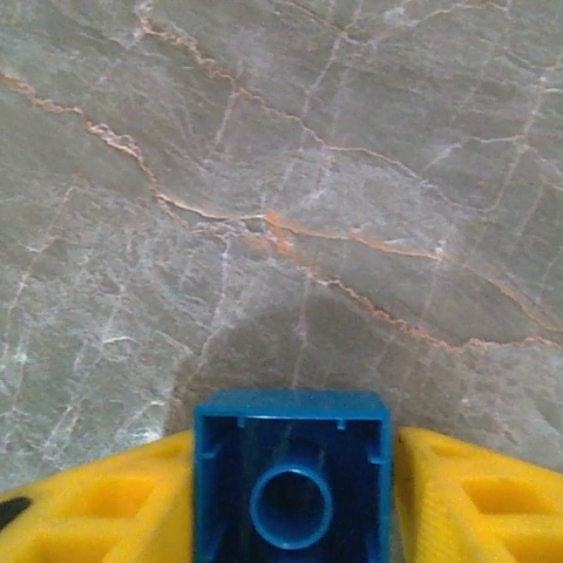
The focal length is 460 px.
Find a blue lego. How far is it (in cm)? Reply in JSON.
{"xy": [292, 463], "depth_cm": 7.6}
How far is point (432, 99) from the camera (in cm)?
10.0
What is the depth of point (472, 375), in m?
0.10
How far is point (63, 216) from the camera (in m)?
0.10
